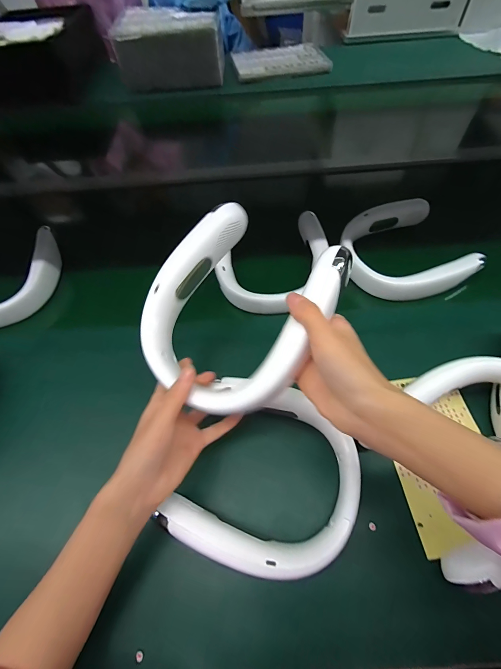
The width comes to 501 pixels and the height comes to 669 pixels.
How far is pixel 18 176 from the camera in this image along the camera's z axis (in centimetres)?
118.0

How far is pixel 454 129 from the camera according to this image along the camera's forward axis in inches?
51.87

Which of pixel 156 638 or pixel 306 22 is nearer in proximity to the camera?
pixel 156 638

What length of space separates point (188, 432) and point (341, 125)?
1632 millimetres

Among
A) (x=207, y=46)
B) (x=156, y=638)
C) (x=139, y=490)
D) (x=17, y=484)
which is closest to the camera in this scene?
(x=139, y=490)

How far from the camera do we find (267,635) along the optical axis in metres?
0.309

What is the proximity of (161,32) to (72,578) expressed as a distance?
4.171ft

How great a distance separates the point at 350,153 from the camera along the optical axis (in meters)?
1.489

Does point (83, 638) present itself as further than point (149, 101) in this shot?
No

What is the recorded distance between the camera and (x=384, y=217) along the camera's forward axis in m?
0.541

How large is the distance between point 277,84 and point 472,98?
0.847 m

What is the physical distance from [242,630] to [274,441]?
0.178 meters

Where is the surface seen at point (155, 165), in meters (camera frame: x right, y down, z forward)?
(-0.404, -0.726, 1.264)

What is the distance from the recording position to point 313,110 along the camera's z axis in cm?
131.3

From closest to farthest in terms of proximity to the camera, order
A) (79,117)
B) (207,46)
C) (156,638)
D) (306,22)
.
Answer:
1. (156,638)
2. (207,46)
3. (79,117)
4. (306,22)

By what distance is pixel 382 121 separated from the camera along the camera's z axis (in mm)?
1350

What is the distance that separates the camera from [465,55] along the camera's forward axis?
3.444 feet

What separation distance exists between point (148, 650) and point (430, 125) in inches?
72.32

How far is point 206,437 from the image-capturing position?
12.80 inches

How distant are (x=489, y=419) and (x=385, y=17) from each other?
58.39 inches

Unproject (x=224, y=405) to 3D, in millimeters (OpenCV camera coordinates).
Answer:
(-23, 63, 275)

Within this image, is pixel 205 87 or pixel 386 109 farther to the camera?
pixel 386 109

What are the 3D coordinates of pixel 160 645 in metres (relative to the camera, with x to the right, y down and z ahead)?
(-0.086, 0.296, 0.302)
